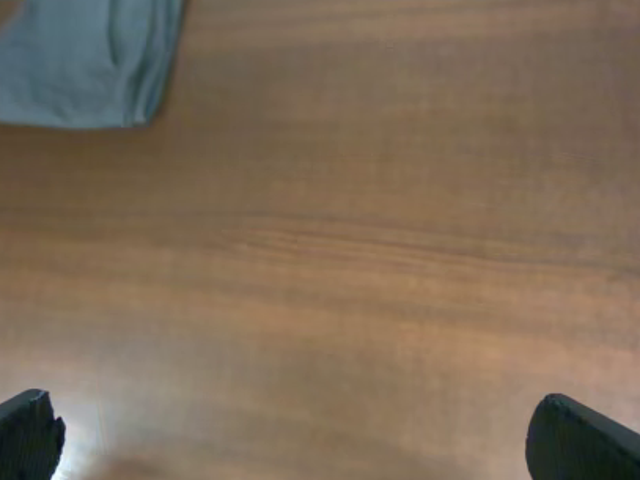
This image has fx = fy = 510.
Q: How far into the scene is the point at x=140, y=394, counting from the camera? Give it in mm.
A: Approximately 576 mm.
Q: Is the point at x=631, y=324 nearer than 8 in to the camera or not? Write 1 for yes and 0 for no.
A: 0
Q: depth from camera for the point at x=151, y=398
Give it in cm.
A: Approximately 57.1 cm.
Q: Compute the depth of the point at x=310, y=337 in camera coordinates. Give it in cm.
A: Approximately 54.4 cm.
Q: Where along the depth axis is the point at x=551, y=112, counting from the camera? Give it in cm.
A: Approximately 54.5 cm.
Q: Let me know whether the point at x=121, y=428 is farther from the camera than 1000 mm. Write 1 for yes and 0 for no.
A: 0
